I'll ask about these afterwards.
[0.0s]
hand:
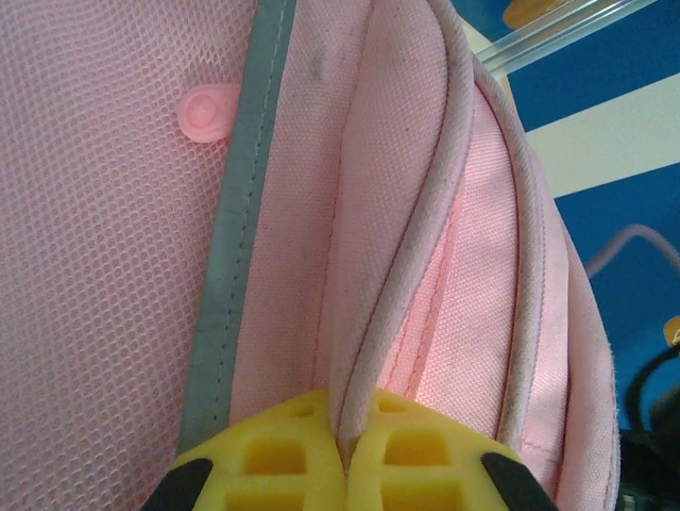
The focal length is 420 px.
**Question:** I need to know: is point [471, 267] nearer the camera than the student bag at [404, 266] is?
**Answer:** no

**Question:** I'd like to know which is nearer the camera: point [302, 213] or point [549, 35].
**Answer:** point [302, 213]

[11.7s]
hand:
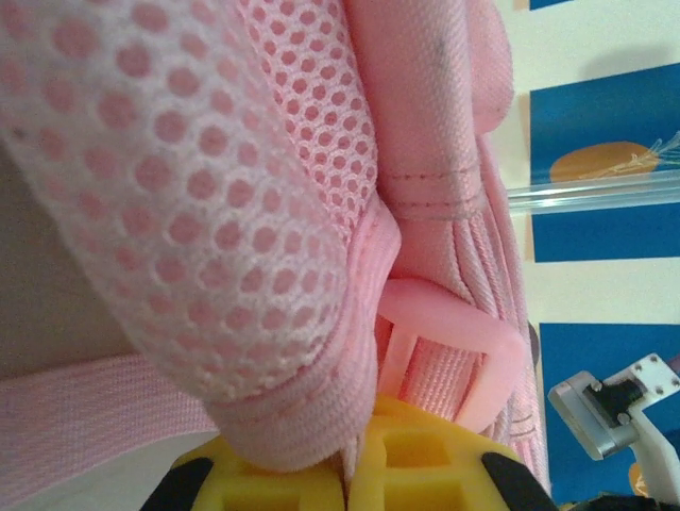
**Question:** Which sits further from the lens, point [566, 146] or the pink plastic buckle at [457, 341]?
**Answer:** point [566, 146]

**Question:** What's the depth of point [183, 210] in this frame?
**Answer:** ~4.1 centimetres

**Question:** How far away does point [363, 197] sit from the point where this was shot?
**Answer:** ~7.4 centimetres

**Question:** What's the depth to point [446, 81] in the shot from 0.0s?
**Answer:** ~8.7 centimetres

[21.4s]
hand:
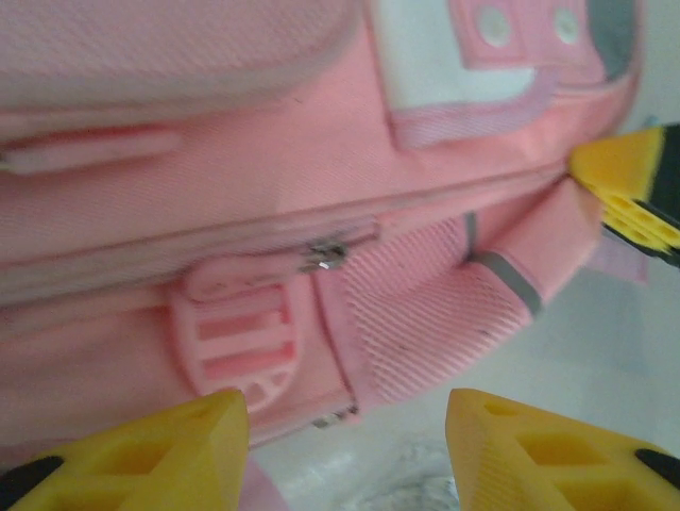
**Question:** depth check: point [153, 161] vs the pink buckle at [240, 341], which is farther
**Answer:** the pink buckle at [240, 341]

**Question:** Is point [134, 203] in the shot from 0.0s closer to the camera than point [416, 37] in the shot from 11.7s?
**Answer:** no

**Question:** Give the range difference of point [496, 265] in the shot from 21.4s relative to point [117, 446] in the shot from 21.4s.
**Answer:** ~9.8 centimetres

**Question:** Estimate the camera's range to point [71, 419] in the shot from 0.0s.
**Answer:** ~8.7 centimetres

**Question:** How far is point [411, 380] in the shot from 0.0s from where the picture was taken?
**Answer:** ~9.4 centimetres

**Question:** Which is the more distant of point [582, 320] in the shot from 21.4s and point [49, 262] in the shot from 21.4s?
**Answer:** point [582, 320] in the shot from 21.4s

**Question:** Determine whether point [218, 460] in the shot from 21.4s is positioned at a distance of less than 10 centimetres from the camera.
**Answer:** yes

